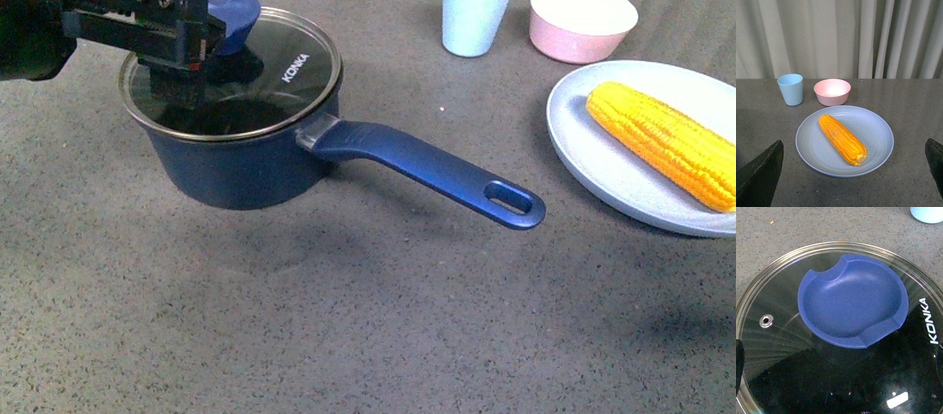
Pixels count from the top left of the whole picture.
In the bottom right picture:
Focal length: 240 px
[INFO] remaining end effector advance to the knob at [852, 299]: 41 mm
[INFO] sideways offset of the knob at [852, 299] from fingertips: 12 mm right
